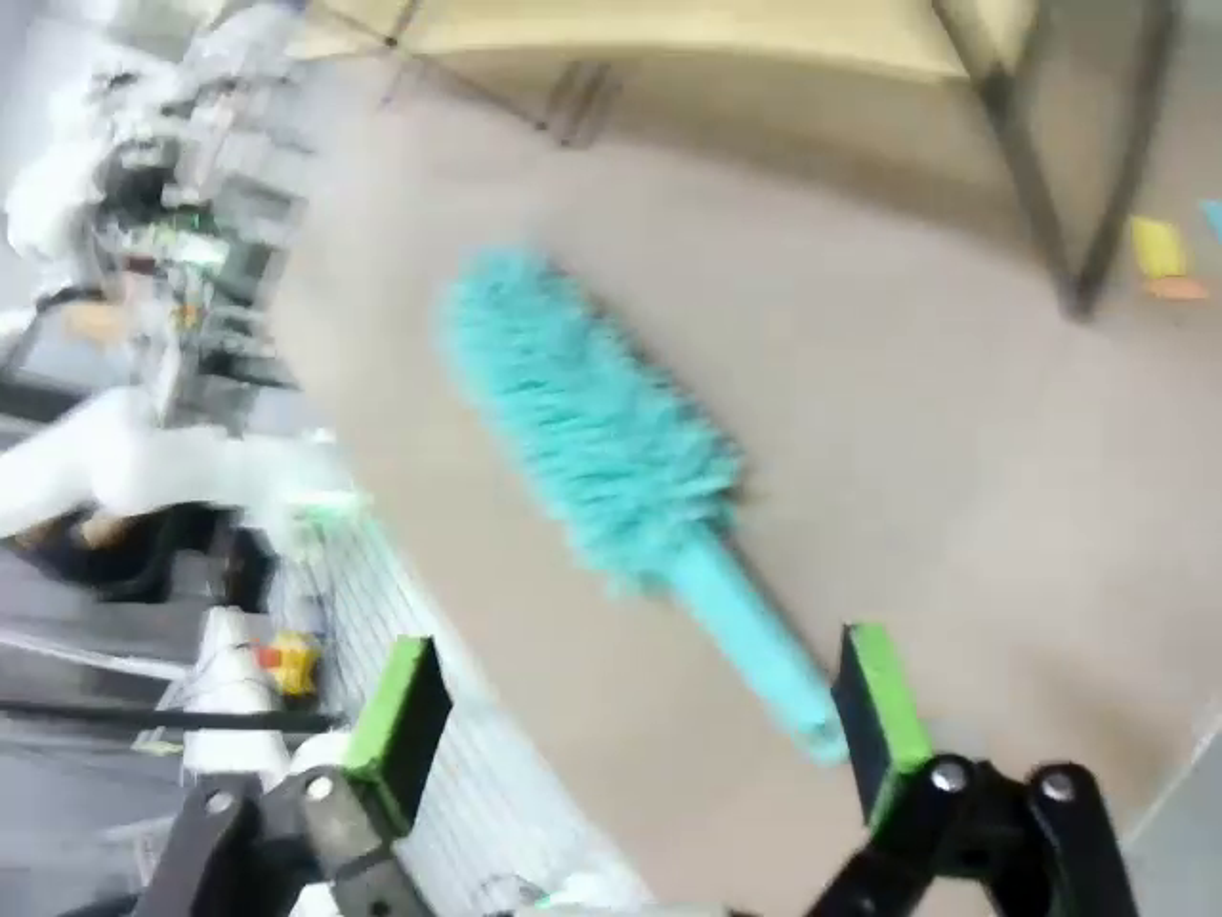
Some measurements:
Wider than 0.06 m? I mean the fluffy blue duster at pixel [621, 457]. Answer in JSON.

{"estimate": true}

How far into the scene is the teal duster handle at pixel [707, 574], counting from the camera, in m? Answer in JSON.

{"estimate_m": 0.352}

